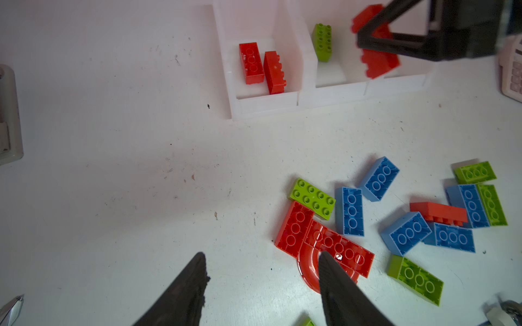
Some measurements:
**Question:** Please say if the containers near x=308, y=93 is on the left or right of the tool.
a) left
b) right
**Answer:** b)

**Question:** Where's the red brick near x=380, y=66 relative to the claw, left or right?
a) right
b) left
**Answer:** a)

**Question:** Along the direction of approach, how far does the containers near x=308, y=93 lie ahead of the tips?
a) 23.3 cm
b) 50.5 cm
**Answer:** a)

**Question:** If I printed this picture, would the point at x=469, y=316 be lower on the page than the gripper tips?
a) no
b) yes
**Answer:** b)

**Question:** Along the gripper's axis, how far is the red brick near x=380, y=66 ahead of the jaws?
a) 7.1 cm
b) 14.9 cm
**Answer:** b)

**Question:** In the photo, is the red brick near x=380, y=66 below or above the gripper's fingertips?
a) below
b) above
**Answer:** b)

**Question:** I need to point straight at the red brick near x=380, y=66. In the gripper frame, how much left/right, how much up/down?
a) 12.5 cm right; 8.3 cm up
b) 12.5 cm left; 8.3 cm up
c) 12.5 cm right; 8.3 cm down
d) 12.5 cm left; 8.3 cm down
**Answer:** a)

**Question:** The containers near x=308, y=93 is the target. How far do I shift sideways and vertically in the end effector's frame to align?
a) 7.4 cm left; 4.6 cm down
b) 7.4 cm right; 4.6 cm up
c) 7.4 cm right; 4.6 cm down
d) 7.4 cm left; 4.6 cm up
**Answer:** b)

